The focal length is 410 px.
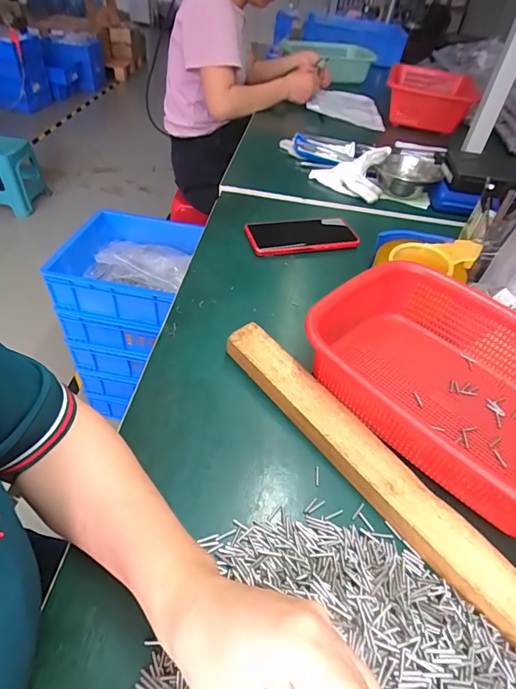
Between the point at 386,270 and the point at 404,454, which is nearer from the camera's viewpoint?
the point at 404,454

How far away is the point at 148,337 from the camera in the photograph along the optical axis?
952mm

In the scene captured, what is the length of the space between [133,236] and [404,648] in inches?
40.85

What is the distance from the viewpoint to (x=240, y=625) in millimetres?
190

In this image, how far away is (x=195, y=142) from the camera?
3.772 ft

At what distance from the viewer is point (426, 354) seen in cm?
47.6

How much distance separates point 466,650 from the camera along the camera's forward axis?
26.4cm

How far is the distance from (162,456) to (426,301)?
0.34 meters

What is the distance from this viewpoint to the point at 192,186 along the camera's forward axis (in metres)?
1.17

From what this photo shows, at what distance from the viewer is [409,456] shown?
0.37m

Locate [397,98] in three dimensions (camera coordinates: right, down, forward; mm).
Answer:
(346, -608, 1012)

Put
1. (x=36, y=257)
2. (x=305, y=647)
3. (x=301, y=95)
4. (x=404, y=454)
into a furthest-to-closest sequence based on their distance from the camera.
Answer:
(x=36, y=257), (x=301, y=95), (x=404, y=454), (x=305, y=647)

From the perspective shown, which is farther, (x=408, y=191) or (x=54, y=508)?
(x=408, y=191)

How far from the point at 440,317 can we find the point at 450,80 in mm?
1025

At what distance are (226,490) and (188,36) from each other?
40.84 inches

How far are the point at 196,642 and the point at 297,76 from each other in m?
1.22

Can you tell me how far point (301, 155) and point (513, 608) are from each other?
0.82 meters

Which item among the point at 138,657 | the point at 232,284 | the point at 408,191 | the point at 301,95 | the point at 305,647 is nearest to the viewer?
the point at 305,647

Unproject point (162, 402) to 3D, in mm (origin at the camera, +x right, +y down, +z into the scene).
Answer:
(-94, 57, 400)

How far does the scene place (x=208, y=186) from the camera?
1.14 metres

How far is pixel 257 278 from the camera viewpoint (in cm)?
55.5

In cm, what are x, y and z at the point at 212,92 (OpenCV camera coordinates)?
(-11.4, -62.5, 101.4)

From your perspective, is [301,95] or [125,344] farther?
[301,95]
